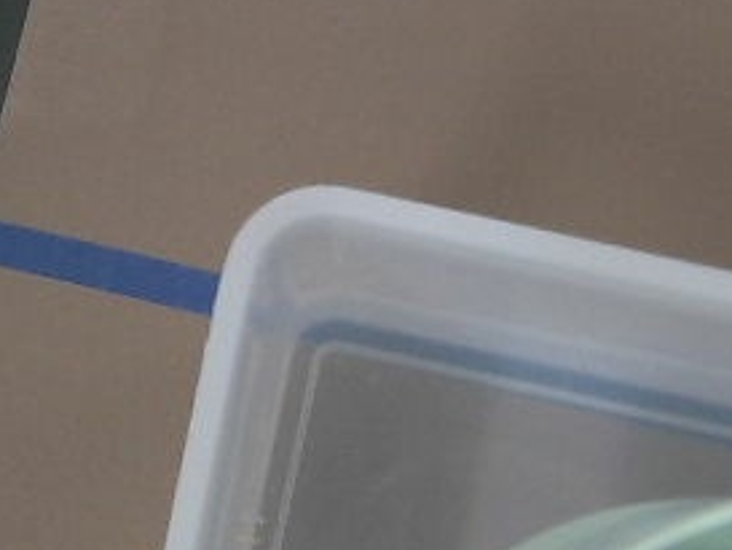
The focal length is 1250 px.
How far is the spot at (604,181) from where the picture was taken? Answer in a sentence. I'd estimate 29.2cm.
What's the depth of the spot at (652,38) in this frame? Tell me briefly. Close to 29.7cm.
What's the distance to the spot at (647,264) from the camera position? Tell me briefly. 18.3cm or so.
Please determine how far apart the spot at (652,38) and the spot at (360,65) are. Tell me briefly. Estimated: 6.8cm.
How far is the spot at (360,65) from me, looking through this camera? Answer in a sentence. It's about 29.2cm away.
